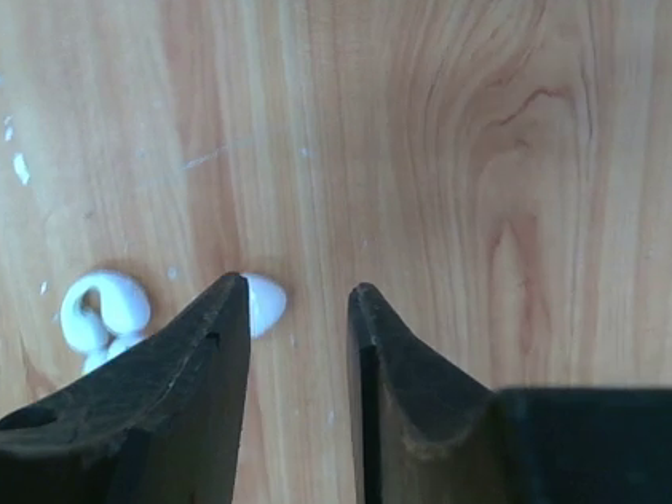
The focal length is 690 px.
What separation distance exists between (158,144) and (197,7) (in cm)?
4.1

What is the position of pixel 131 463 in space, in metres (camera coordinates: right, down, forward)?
(-0.019, 0.020, 0.066)

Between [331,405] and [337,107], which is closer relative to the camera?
[337,107]

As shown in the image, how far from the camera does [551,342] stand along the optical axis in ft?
0.78

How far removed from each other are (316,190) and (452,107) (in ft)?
0.16

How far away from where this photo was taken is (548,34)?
19.7 centimetres

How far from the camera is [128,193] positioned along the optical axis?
8.06 inches

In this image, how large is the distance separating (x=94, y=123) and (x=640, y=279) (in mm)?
182

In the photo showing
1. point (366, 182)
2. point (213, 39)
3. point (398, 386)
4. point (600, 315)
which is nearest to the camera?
point (398, 386)

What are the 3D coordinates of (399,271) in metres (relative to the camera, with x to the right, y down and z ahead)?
(0.021, 0.006, 0.222)

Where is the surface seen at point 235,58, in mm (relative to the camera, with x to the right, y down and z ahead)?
(-29, -56, 192)

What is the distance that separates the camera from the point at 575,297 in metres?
0.23

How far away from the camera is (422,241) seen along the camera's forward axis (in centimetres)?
21.9

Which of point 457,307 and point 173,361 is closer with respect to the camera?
point 173,361

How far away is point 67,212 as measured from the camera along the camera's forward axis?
0.20 metres

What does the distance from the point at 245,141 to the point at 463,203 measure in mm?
71

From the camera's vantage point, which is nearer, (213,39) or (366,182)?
(213,39)

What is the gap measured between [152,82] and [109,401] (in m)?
0.13

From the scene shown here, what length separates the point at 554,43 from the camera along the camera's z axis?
0.652 feet

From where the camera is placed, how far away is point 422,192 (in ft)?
0.70

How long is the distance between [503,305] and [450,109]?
2.73 inches

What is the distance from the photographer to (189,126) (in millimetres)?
198

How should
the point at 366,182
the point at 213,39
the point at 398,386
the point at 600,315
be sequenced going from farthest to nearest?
1. the point at 600,315
2. the point at 366,182
3. the point at 213,39
4. the point at 398,386
